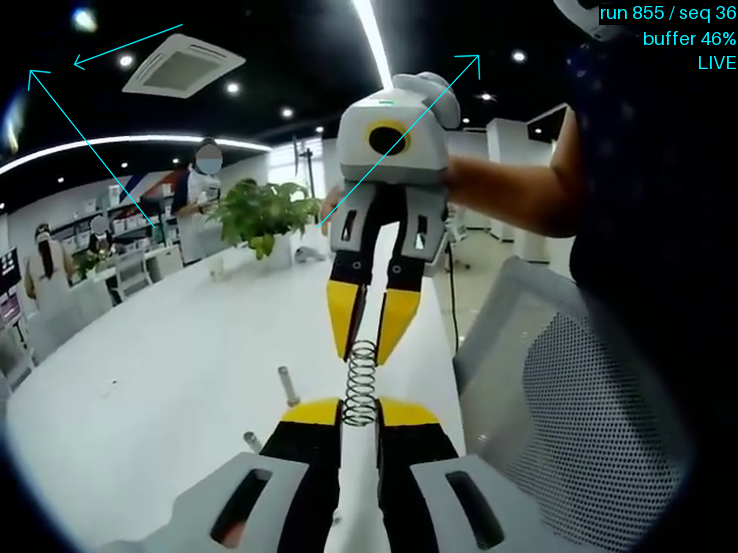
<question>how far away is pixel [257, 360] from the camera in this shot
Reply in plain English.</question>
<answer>The z-distance from the camera to pixel [257, 360] is 35.4 centimetres.</answer>
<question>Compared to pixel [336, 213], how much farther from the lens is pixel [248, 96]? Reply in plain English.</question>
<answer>The camera's distance to pixel [248, 96] is greater than its distance to pixel [336, 213] by 246.8 centimetres.</answer>
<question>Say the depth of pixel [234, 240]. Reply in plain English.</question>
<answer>Pixel [234, 240] sits 75.1 centimetres from the camera.</answer>
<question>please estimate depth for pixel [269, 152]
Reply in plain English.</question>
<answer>Seen from the camera, pixel [269, 152] lies at a depth of 479.1 centimetres.</answer>
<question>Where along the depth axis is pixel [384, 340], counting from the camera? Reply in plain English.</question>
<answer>The depth of pixel [384, 340] is 13.9 centimetres.</answer>
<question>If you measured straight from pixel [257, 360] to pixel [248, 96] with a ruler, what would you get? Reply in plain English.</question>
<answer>The distance separating pixel [257, 360] and pixel [248, 96] is roughly 420.0 centimetres.</answer>
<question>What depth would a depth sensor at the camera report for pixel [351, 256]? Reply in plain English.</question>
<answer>The distance from the camera to pixel [351, 256] comes out to 15.9 centimetres.</answer>
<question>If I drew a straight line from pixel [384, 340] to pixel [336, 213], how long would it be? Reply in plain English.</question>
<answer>The estimated distance from pixel [336, 213] to pixel [384, 340] is 9.6 centimetres.</answer>
